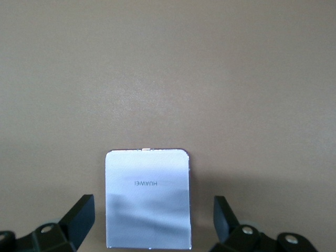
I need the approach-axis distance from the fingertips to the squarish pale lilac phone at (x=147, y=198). The approach-axis offset between the TCP and the squarish pale lilac phone at (x=147, y=198) is 1.2 centimeters.
